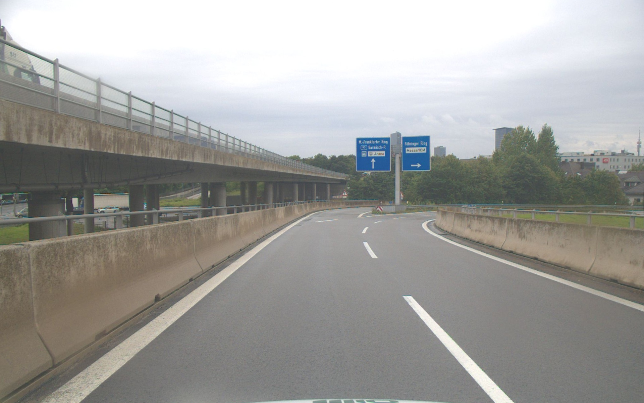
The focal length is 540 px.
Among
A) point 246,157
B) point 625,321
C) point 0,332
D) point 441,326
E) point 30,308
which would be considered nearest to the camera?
point 0,332

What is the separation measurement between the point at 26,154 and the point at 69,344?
1273 cm

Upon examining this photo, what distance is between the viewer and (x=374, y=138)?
7176cm

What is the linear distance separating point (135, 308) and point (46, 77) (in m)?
6.92

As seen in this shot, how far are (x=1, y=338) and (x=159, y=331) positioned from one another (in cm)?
232

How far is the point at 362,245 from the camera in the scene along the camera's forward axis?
18595 millimetres

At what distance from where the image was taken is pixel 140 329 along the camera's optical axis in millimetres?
6385

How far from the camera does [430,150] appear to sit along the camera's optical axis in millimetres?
69547

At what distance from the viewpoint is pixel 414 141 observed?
230 feet

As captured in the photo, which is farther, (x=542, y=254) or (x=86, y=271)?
(x=542, y=254)

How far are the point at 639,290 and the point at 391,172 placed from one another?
61917 mm

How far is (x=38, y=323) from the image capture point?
4633 mm

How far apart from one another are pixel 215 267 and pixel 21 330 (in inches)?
288

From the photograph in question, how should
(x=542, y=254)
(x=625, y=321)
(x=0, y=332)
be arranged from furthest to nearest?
(x=542, y=254), (x=625, y=321), (x=0, y=332)

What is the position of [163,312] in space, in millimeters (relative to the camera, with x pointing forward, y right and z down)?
(7361, -2228, 1481)

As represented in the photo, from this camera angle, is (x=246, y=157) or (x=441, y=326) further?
(x=246, y=157)

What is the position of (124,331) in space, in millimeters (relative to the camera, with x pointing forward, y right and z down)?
(6171, -2305, 1446)

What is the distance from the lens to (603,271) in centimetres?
1108

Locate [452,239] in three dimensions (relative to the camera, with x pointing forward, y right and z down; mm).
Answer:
(22696, 5268, 1659)

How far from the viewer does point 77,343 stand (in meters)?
5.05

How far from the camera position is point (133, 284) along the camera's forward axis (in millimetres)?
7052

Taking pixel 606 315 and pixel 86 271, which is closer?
pixel 86 271

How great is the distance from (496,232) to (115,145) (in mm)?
12713
